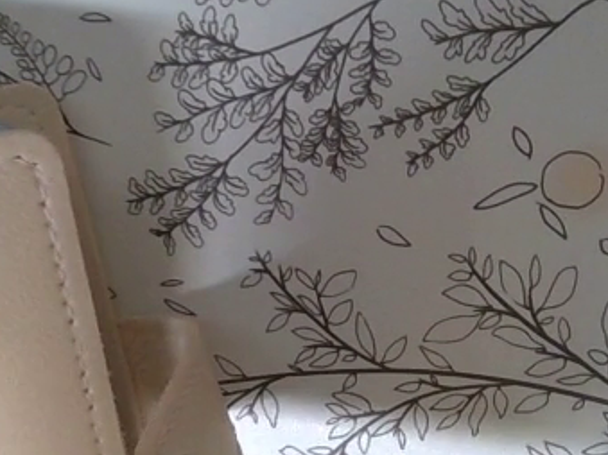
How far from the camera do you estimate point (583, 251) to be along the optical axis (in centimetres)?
10.9

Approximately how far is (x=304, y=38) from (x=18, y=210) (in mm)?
49

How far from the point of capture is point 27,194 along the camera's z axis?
8.4 cm

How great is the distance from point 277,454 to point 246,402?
0.01m

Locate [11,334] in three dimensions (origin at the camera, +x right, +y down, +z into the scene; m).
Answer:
(-0.039, 0.014, 0.091)

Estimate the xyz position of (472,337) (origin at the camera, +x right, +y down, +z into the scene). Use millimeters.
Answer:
(27, 18, 113)

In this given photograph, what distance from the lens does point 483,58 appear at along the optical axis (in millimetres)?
105

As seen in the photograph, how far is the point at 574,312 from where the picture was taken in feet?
0.36

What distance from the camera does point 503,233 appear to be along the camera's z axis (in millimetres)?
109

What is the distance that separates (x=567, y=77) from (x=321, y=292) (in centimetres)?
4.9

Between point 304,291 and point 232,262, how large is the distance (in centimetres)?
1.3

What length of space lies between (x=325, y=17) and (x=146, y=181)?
0.04 meters

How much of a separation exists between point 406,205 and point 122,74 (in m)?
0.05

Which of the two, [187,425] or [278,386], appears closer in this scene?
[187,425]

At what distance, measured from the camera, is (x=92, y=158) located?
4.49 inches

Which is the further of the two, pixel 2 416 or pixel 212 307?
pixel 212 307

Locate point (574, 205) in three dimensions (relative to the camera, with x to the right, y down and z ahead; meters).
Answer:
(0.041, -0.003, 0.107)

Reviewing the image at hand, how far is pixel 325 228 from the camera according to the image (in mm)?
112

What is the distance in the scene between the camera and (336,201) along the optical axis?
0.365ft

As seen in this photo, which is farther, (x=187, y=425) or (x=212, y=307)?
(x=212, y=307)

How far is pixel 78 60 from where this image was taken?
0.366ft
